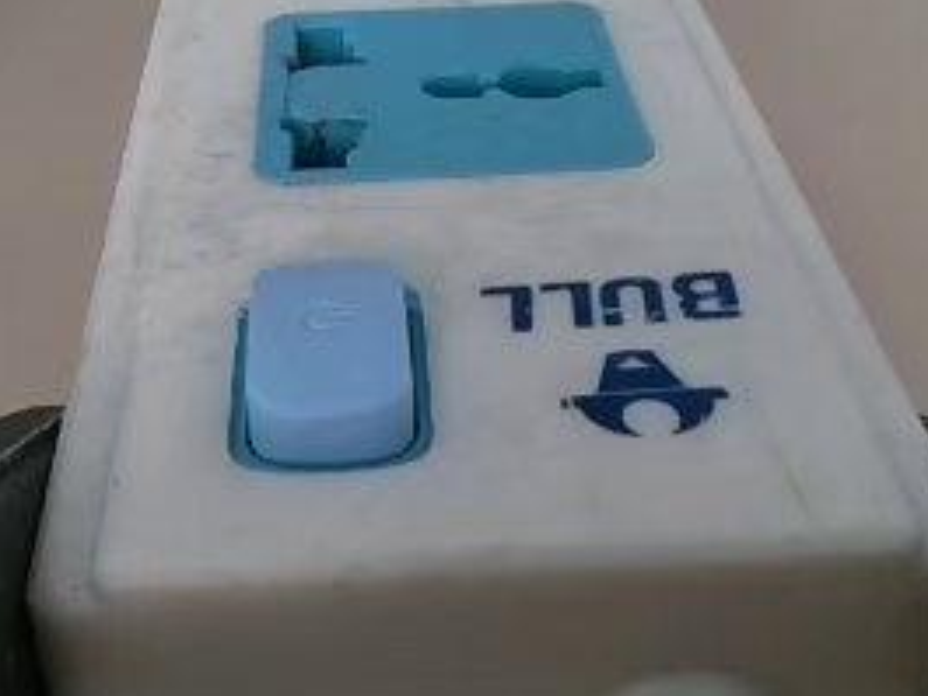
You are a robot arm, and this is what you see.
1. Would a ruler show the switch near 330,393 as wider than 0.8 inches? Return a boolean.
false
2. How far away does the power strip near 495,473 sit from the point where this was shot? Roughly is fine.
3 inches
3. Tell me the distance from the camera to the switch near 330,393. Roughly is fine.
3 inches
